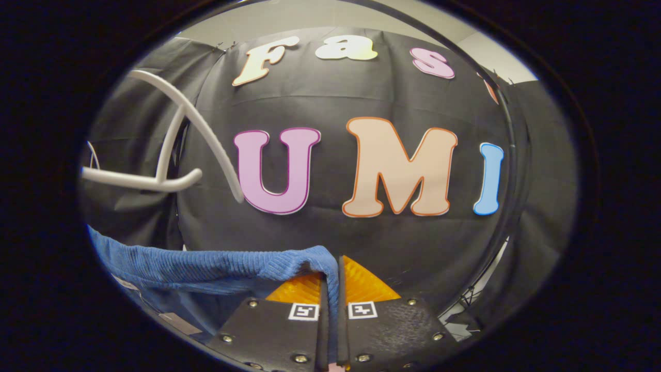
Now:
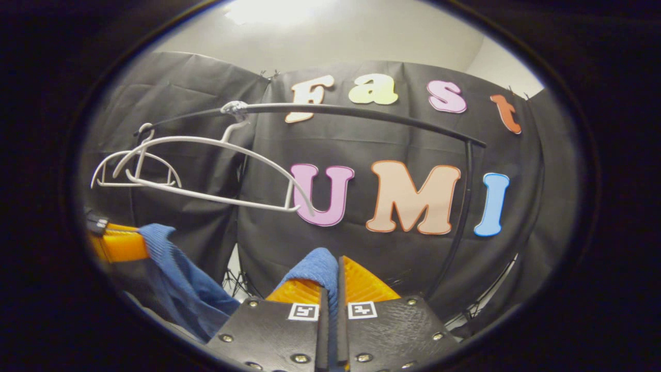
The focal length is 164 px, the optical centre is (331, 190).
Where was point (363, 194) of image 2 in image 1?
[335, 165]
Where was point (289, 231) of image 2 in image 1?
[240, 225]
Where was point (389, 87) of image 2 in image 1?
[366, 45]
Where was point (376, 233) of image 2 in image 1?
[356, 219]
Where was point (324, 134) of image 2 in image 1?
[279, 91]
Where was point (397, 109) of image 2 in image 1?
[378, 65]
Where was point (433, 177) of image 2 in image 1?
[427, 141]
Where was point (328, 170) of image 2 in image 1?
[284, 135]
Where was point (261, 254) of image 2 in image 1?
hidden
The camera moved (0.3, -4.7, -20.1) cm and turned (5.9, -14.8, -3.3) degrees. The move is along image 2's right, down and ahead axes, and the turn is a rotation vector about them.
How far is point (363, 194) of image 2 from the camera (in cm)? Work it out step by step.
In image 1: (335, 165)
Lens distortion: small
With the camera's turn undone = (335, 165) rotated by (-5.9, 14.8, 3.3) degrees = (379, 183)
Disparity in x = 379 - 363 = 16 px
Pixels from centre = 379 - 331 = 48 px
Depth = (focal length * move right - pixels from centre * move ahead) / disparity = (164 * 0.3 - 48 * (-20.1)) / 16 = (49.2 - (-964.8)) / 16 = 1014 / 16 = 63.4 cm
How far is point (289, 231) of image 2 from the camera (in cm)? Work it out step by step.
In image 1: (240, 225)
Lens distortion: too large to triangulate
Estimated depth ≈ 74.7 cm
